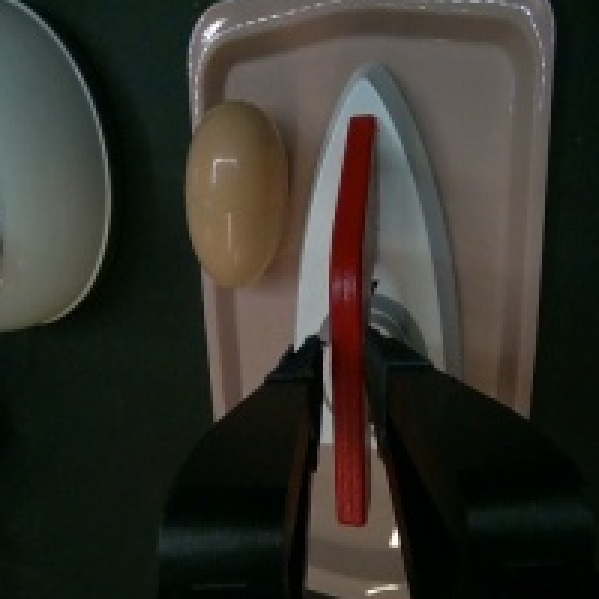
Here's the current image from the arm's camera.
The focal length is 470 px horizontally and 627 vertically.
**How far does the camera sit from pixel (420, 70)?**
169 mm

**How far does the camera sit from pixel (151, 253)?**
223 mm

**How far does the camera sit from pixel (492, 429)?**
85 mm

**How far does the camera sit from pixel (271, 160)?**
172 mm

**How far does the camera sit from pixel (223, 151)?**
167 mm

